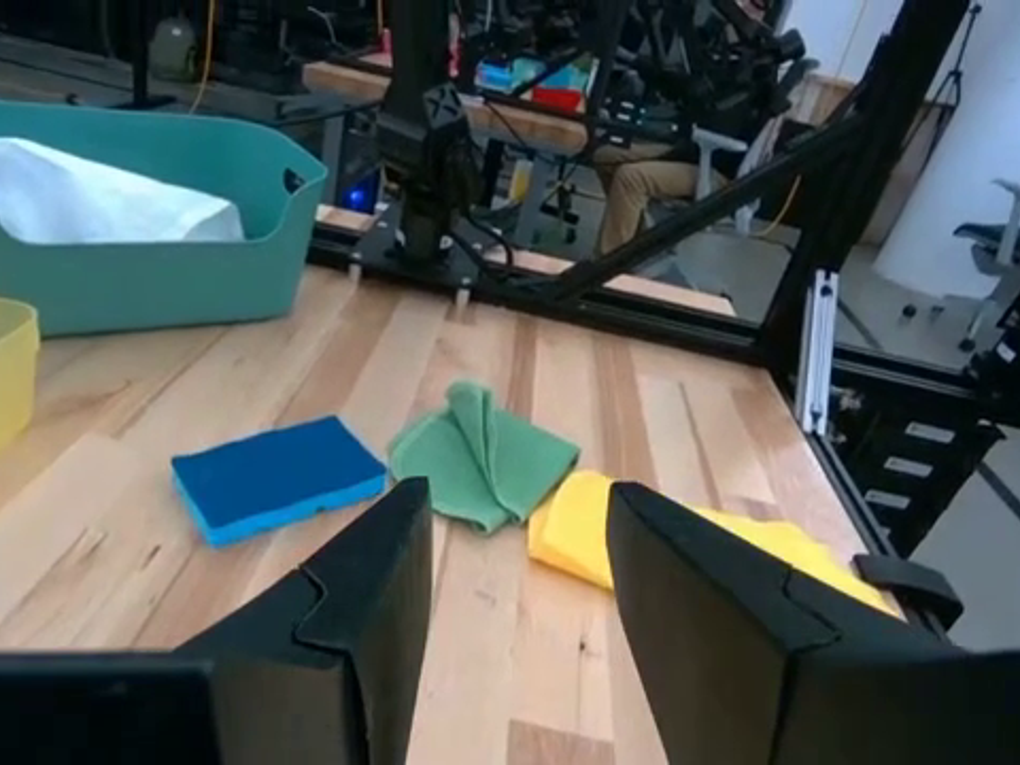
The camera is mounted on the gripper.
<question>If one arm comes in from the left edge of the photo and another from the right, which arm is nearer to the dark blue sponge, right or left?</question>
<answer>left</answer>
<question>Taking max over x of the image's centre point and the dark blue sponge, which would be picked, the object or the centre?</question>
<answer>the centre</answer>
